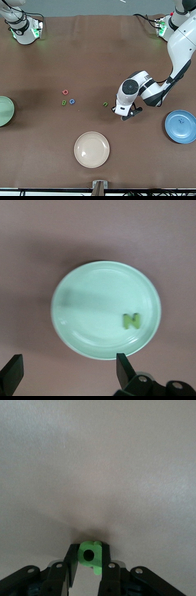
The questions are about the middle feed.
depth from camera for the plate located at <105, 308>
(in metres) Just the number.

0.311

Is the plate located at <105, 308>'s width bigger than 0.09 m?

Yes.

